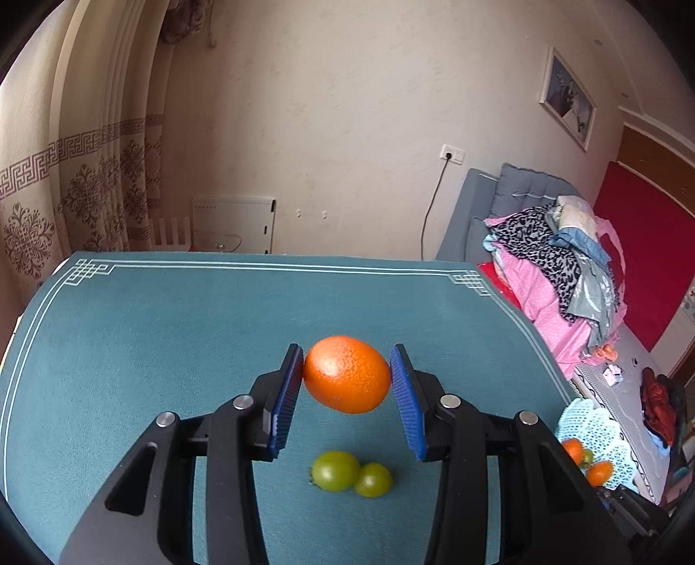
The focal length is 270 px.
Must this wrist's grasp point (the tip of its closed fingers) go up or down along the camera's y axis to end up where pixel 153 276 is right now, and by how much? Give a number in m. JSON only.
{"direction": "up", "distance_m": 0.047}

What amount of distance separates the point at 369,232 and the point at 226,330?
4.448 ft

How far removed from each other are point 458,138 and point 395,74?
552 mm

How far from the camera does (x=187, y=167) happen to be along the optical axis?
1005 millimetres

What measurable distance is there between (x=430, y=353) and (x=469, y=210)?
4.863ft

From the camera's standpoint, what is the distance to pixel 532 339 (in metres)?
0.365

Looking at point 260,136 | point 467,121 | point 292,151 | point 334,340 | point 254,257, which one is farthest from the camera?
point 467,121

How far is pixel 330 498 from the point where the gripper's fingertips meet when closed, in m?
0.131

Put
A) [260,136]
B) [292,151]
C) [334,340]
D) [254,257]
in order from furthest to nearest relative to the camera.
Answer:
1. [292,151]
2. [260,136]
3. [254,257]
4. [334,340]

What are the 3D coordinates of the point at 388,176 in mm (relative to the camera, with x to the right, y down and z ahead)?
(236, -594, 1362)

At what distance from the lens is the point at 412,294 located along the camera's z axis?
0.400 m

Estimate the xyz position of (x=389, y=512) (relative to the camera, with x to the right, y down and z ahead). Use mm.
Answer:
(35, 181, 153)

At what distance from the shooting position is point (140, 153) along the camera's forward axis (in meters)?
0.605

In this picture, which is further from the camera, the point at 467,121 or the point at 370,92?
the point at 467,121

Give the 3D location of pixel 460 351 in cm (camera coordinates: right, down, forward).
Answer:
(15.1, 8.6, 32.1)

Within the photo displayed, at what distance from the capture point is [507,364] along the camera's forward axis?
31.4 centimetres

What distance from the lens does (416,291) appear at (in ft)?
1.337

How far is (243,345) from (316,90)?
1.200m

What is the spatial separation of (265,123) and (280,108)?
100mm

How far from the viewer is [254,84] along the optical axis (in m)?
0.879

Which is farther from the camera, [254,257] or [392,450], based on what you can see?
[254,257]

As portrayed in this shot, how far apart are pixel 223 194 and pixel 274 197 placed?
25.6cm

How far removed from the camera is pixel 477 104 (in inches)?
47.07

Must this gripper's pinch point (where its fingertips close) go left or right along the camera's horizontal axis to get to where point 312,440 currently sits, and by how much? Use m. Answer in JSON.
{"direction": "left", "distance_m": 0.027}

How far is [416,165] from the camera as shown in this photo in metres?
1.366

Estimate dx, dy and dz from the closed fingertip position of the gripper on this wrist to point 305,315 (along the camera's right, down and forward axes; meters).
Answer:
(-0.046, 0.001, 0.181)
